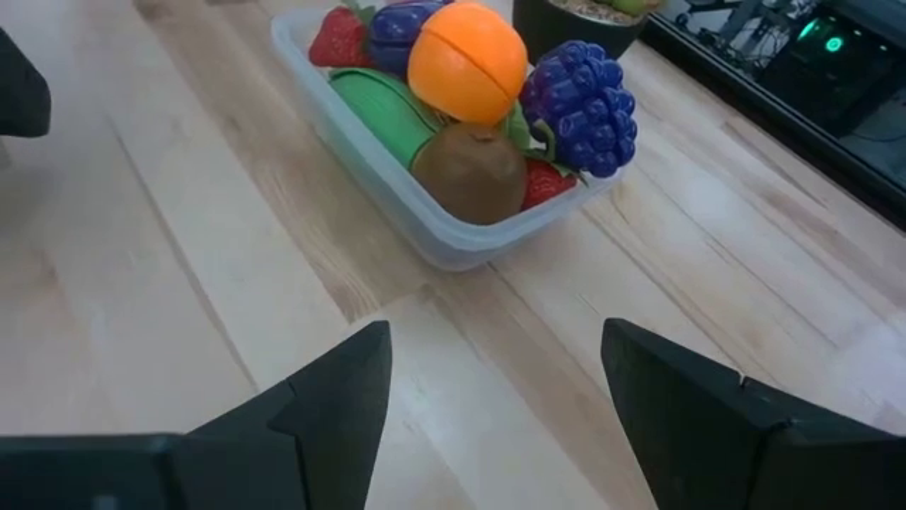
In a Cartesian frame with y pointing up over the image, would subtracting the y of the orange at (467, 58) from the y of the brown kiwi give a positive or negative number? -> Negative.
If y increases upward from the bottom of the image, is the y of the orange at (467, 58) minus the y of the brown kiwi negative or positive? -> Positive.
